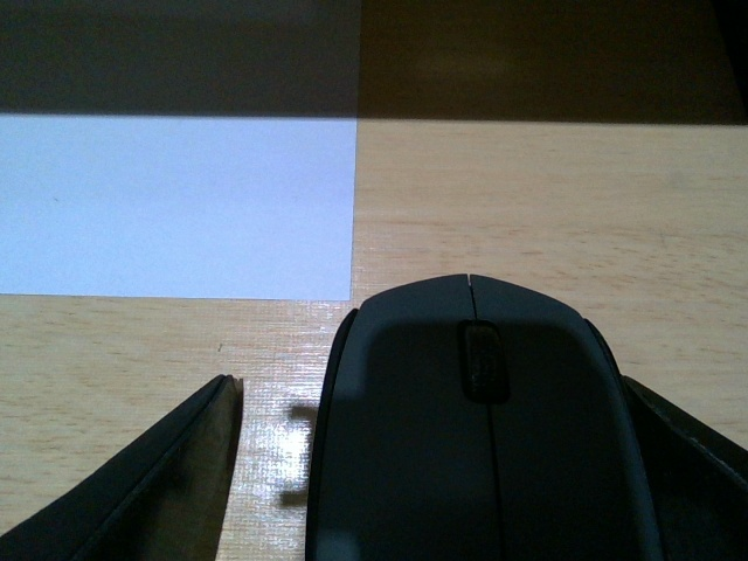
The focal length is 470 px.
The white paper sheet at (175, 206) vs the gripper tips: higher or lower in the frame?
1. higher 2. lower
1
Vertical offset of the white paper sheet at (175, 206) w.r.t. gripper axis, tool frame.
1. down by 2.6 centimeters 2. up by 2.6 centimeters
2
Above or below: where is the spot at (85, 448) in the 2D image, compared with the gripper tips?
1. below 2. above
1
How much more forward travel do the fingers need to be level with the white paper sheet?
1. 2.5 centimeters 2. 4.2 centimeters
2
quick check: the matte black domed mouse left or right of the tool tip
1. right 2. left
1
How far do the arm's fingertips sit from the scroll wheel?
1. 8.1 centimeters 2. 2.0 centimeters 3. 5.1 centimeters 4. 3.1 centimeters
2
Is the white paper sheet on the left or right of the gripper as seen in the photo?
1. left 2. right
1
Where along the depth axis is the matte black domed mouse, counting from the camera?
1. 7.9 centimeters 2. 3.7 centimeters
1
